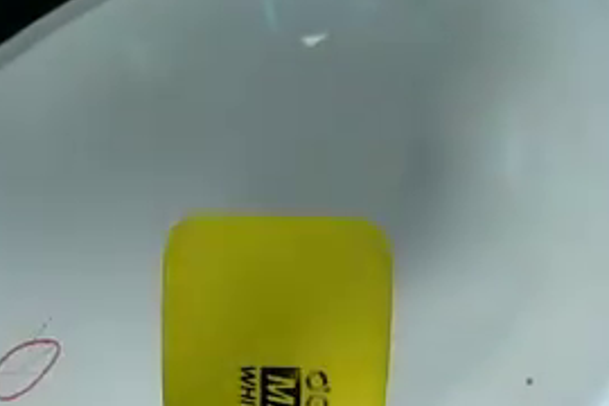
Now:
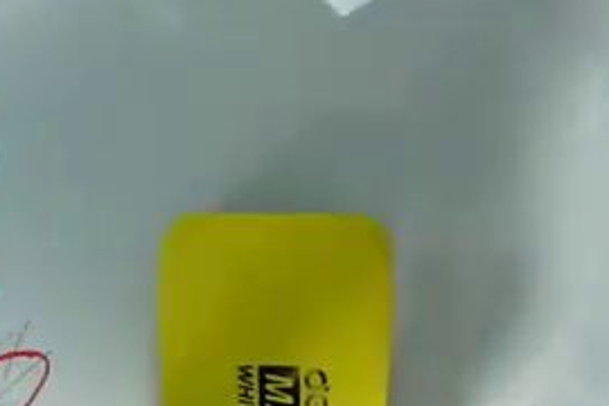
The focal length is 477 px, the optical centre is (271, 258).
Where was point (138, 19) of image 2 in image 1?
[118, 130]
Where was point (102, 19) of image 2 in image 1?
[95, 127]
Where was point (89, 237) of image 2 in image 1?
[86, 272]
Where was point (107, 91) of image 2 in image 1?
[98, 179]
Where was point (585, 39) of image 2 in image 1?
[427, 140]
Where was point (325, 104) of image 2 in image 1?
[231, 196]
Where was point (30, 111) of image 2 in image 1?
[48, 187]
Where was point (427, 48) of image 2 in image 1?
[301, 157]
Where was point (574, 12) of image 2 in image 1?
[422, 119]
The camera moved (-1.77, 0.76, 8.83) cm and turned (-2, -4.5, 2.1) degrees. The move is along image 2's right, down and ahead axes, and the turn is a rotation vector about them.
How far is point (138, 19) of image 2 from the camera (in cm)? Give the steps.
In image 1: (118, 130)
Lens distortion: too large to triangulate
Depth ≈ 13.1 cm
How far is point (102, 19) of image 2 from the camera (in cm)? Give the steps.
In image 1: (95, 127)
Lens distortion: too large to triangulate
Depth ≈ 13.1 cm
